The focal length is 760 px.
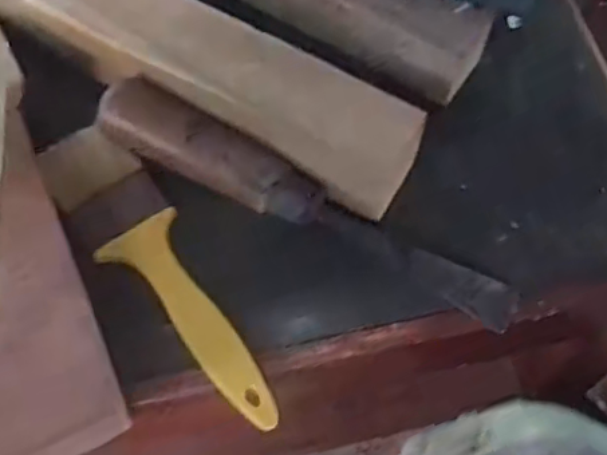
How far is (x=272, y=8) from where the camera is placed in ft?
1.382

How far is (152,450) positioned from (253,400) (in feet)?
0.777

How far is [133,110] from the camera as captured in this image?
376mm

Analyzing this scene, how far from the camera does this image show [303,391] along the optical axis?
55.4cm

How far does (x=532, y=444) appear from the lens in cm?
26.3

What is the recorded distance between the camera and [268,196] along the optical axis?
1.207 feet

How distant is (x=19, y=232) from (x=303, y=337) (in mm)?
144

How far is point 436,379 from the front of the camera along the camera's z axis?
0.543m

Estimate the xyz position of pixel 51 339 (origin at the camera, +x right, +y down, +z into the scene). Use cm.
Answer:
(-11.0, 4.9, 33.3)

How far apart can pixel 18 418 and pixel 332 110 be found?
19.1 centimetres

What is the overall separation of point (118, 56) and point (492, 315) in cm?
22.7

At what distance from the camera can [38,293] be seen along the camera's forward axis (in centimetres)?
34.8

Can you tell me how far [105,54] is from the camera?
1.283 feet

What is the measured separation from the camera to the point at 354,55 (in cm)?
41.4

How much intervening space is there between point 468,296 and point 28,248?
0.209 metres

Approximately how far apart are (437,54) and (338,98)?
0.067 metres

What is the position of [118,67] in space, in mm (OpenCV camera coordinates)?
(-96, -83, 392)

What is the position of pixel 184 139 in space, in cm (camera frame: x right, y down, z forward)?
(-5.9, -4.3, 37.2)
